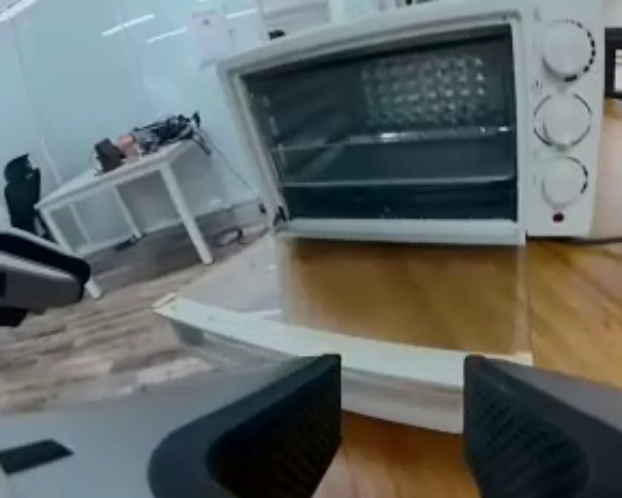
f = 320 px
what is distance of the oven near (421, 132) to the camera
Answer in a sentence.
It's about 32.7 cm away.
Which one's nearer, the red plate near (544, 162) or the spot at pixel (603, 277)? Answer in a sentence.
I don't see the red plate anywhere in the frame.
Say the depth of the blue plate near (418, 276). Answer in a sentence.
I don't see the blue plate anywhere in the frame.
